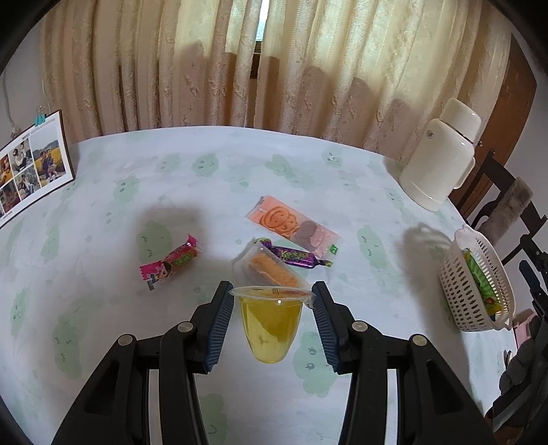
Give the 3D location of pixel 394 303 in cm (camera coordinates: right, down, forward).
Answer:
(14.6, 8.5, 21.4)

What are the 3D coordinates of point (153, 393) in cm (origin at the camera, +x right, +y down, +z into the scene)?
(-10.1, 13.5, 11.7)

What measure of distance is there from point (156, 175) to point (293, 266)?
0.246 meters

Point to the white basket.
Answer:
[474, 284]

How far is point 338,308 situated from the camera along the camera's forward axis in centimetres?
9.3

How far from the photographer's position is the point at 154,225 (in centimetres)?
22.8

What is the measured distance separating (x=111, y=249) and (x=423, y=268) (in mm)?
423

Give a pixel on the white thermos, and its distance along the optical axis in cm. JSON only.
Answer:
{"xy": [441, 157], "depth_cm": 29.3}

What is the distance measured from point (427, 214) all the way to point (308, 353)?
37.8 centimetres

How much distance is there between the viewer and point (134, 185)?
0.868ft

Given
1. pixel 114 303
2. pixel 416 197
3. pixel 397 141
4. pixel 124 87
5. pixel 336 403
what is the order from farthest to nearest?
pixel 397 141 → pixel 124 87 → pixel 416 197 → pixel 114 303 → pixel 336 403

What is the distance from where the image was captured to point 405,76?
61.0 centimetres

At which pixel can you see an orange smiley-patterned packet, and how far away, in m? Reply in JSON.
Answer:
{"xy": [291, 226], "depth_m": 0.251}

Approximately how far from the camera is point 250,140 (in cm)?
35.7

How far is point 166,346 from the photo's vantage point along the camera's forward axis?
6.5cm

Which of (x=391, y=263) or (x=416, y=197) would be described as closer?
(x=391, y=263)

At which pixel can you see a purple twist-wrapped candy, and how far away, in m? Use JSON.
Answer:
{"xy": [294, 256], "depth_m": 0.225}

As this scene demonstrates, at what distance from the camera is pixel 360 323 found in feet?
0.260

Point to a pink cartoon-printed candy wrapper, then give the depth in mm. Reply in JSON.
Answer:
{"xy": [169, 262], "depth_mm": 187}

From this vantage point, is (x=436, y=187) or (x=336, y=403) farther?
(x=436, y=187)

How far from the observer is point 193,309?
0.176 metres

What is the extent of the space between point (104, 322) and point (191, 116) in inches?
32.93

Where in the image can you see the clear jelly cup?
[270, 322]
